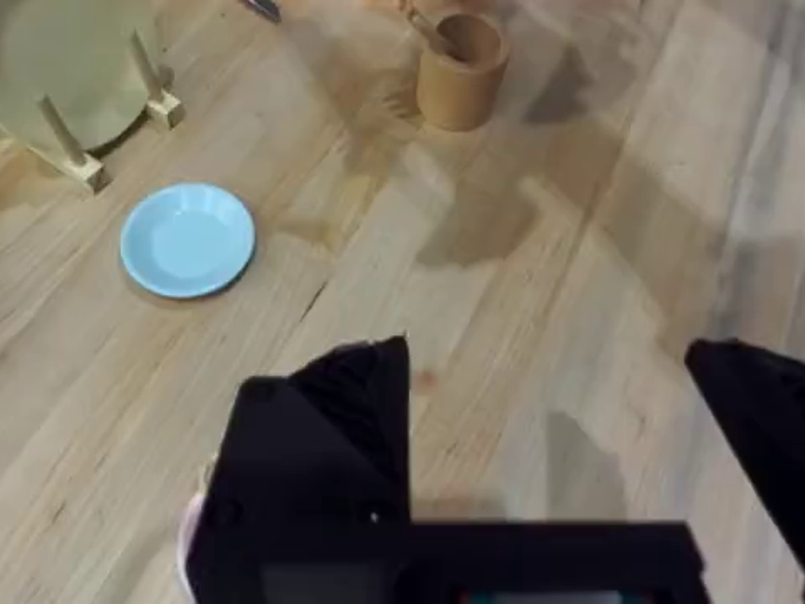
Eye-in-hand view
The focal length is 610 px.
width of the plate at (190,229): 7.7 cm
